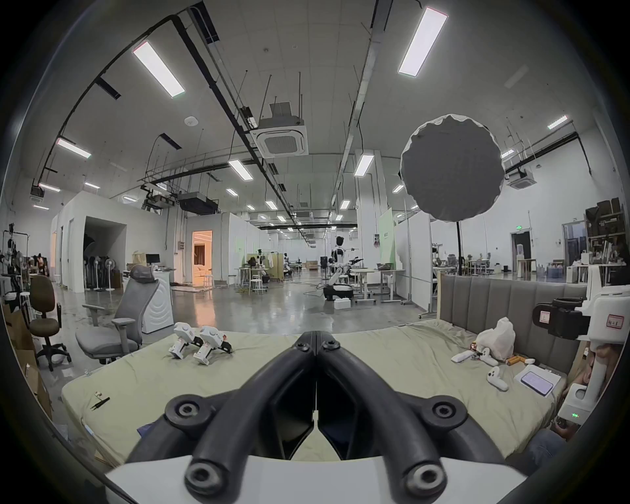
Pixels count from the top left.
1. In this picture, how far from the camera is the spot at 437,207? Answer in a sentence.
The range from the camera to the spot at 437,207 is 123 cm.
2. Find the distance between the spot at 301,194 and the camera. Answer in a sentence.
In this image, the depth of the spot at 301,194 is roughly 776 cm.
3. I need to know: is the spot at 372,290 over 300 cm from the camera? (yes/no)
Yes
4. Guess how far the spot at 206,291 is from the lens. Answer in a sentence.
From the viewpoint of this photo, the spot at 206,291 is 536 cm away.
5. Guess how far the spot at 369,341 is from the lens. Answer in a sentence.
The camera depth at the spot at 369,341 is 102 cm.
6. which is nearer, the spot at 450,363 or the spot at 283,177
Answer in a sentence.
Of the spot at 283,177 and the spot at 450,363, the one nearer the lens is the spot at 450,363.
7. How far is it from the spot at 369,341 over to the spot at 301,194? Answer in a sentence.
Measured point to point, the spot at 369,341 and the spot at 301,194 are 745 cm apart.
